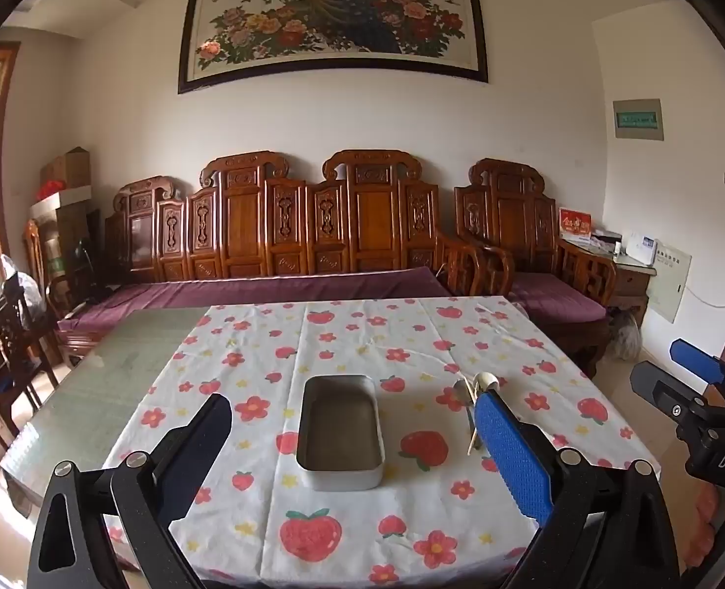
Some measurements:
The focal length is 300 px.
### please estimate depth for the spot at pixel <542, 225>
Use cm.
roughly 159.3cm

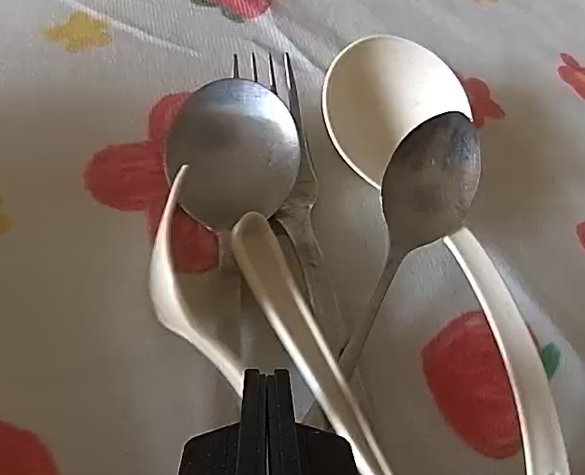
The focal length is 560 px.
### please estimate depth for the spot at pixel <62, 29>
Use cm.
roughly 20.1cm

